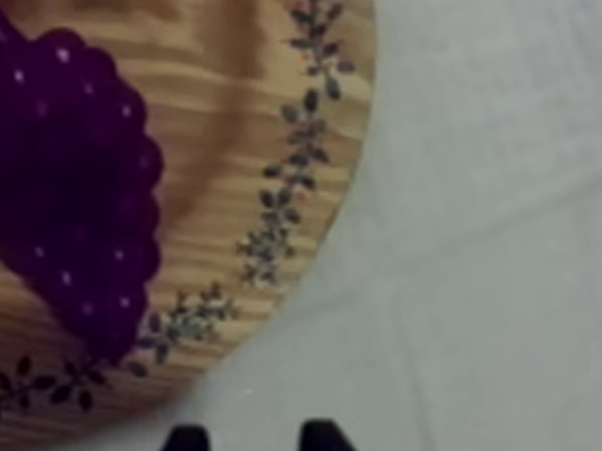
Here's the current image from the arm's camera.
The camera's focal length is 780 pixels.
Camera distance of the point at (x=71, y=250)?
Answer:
253 millimetres.
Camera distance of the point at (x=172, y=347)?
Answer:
300 millimetres.
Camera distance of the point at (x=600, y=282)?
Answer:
371 millimetres.
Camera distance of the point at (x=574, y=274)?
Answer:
366 millimetres.
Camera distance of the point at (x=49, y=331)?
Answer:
289 millimetres.
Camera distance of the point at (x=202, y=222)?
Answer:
305 millimetres.
